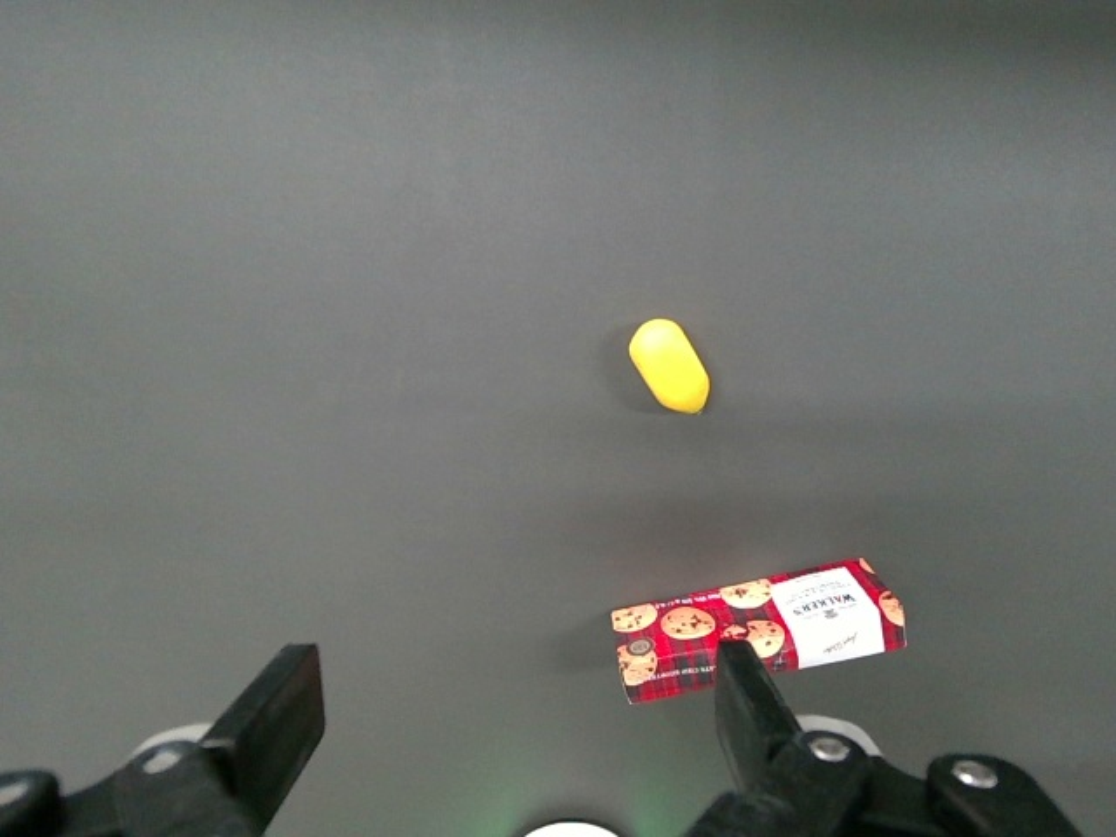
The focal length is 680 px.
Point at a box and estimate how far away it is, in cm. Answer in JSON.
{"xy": [823, 614], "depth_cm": 56.4}
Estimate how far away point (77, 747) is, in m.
0.666
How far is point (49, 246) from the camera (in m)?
0.550
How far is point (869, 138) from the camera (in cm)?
53.5
